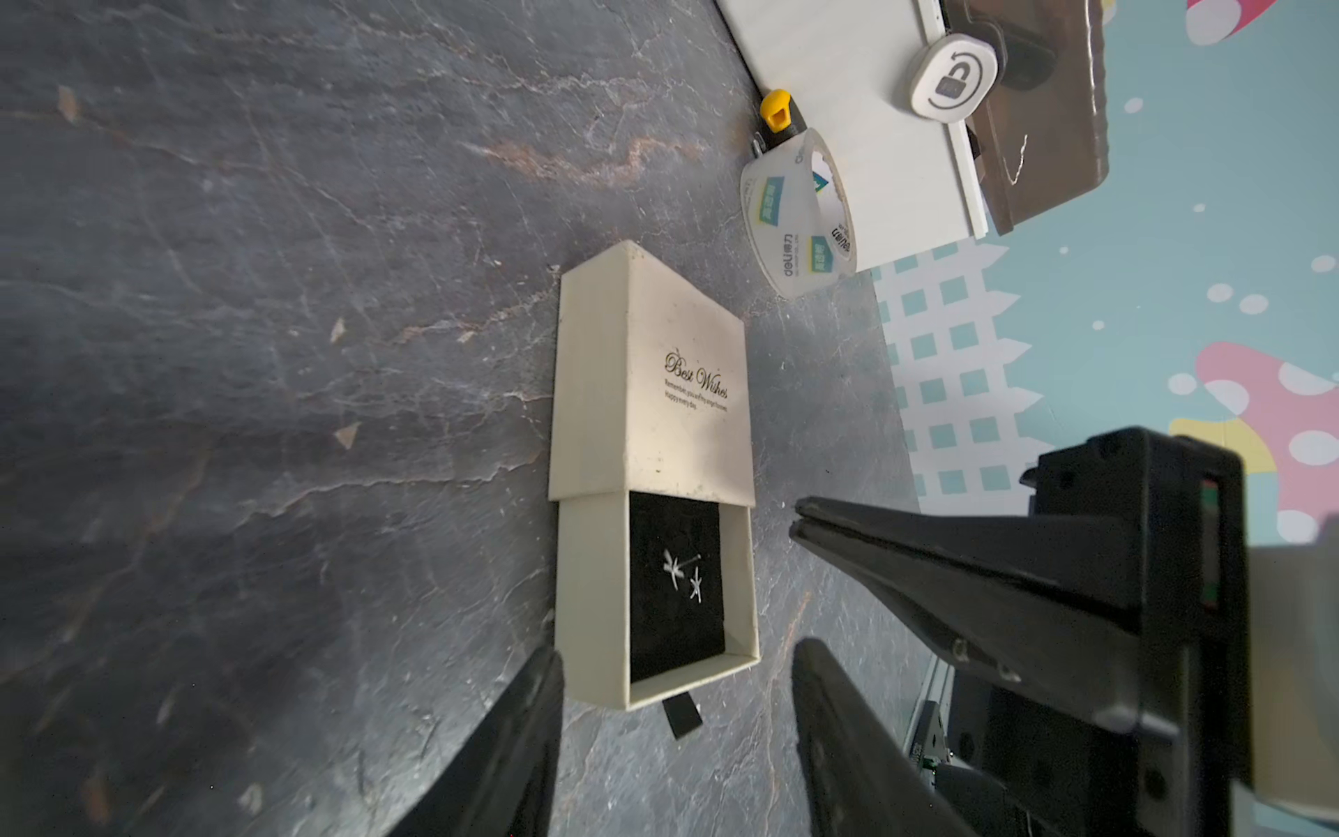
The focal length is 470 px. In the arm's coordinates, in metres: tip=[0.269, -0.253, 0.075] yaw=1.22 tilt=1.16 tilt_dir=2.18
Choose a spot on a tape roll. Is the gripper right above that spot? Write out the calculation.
Tape roll: at (792, 196)
Spot straight below the gripper: (495, 653)
Gap right in the image ≈ 0.155 m
Gap up in the image ≈ 0.249 m
Image right, in the arm's axes = (cos(yaw), sin(yaw)) = (cos(1.22), sin(1.22)) = (0.344, 0.939)
Image up, in the arm's axes = (-sin(yaw), cos(yaw)) = (-0.939, 0.344)
Move = gap right × image right + gap up × image up = 0.155 × (0.344, 0.939) + 0.249 × (-0.939, 0.344) = (-0.180, 0.231) m
Target = tip + move = (0.269, -0.253) + (-0.180, 0.231) = (0.089, -0.022) m
Length of the move = √((-0.180)² + 0.231²) = 0.293 m
Lined up (within 0.02 m)? 0.293 ≥ 0.02, so no
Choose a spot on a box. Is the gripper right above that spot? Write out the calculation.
Box: at (653, 448)
Spot straight below the gripper: (495, 653)
Gap right in the image ≈ 0.022 m
Gap up in the image ≈ 0.055 m
Image right, in the arm's axes = (cos(yaw), sin(yaw)) = (cos(1.22), sin(1.22)) = (0.344, 0.939)
Image up, in the arm's axes = (-sin(yaw), cos(yaw)) = (-0.939, 0.344)
Move = gap right × image right + gap up × image up = 0.022 × (0.344, 0.939) + 0.055 × (-0.939, 0.344) = (-0.044, 0.040) m
Target = tip + move = (0.269, -0.253) + (-0.044, 0.040) = (0.225, -0.213) m
Length of the move = √((-0.044)² + 0.040²) = 0.059 m
Lined up (within 0.02 m)? 0.059 ≥ 0.02, so no
